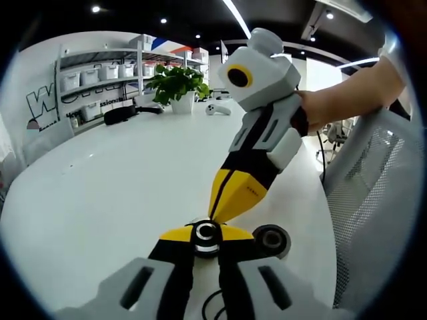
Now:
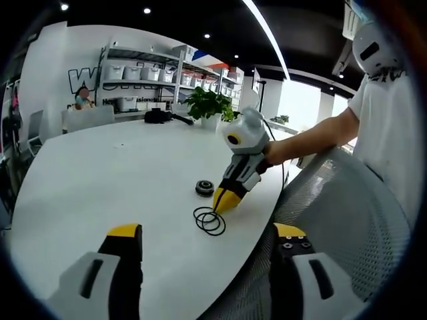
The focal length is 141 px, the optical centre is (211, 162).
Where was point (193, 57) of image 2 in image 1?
[152, 46]
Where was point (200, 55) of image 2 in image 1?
[159, 42]
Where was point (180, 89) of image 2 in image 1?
[144, 81]
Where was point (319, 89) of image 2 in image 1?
[289, 55]
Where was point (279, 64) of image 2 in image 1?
[244, 36]
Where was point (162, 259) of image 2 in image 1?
out of view
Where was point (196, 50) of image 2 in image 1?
[154, 38]
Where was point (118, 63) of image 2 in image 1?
[73, 71]
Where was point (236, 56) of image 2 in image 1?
[198, 36]
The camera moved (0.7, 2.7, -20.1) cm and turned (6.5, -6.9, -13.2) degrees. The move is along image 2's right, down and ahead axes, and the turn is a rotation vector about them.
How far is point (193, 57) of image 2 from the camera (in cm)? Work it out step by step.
Same point in image 1: (152, 46)
Lens distortion: too large to triangulate
Depth by eye: about 307.0 cm
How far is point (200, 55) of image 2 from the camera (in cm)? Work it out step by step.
Same point in image 1: (159, 42)
Lens distortion: too large to triangulate
Depth by eye: about 316.3 cm
